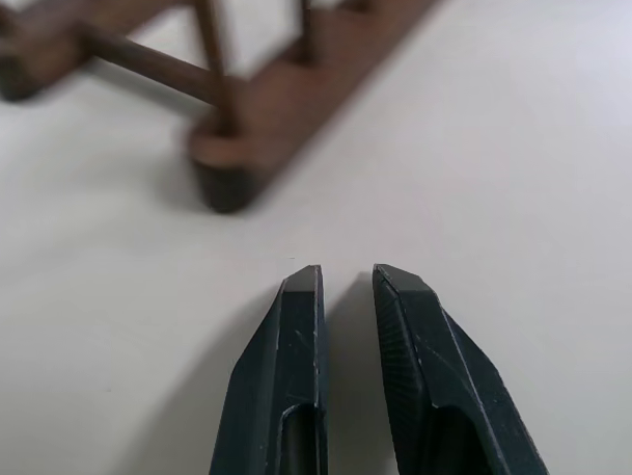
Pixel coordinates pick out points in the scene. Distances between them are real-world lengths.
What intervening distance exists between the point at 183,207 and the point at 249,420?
7.6cm

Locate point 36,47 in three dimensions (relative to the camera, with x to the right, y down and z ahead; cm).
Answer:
(-9.9, -6.8, 14.3)

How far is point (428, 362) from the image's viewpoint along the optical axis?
6.5 centimetres

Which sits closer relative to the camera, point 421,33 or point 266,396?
point 266,396

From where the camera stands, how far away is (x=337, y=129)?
0.143 m

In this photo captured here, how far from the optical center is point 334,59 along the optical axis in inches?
5.36

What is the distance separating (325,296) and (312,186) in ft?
0.126

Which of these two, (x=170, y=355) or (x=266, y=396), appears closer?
(x=266, y=396)

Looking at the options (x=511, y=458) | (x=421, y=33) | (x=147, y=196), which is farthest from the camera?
(x=421, y=33)

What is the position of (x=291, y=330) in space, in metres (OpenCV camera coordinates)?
(-0.004, 0.016, 0.071)

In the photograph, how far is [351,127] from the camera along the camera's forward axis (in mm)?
144

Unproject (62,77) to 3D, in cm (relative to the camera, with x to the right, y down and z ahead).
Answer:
(-9.7, -6.2, 15.5)

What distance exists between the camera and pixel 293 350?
0.067 m

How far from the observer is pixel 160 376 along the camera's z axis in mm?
93

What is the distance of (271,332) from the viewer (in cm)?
7.1

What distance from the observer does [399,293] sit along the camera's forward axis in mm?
78

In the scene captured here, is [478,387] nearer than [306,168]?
Yes

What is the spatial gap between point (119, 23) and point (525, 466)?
186mm

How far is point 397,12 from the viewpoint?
15.6cm

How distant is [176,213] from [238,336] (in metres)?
0.043

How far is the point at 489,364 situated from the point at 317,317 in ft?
0.097

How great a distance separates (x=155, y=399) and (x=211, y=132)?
2.70 inches

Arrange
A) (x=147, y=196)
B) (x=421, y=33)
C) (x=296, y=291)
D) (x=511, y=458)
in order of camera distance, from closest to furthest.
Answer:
(x=511, y=458)
(x=296, y=291)
(x=147, y=196)
(x=421, y=33)
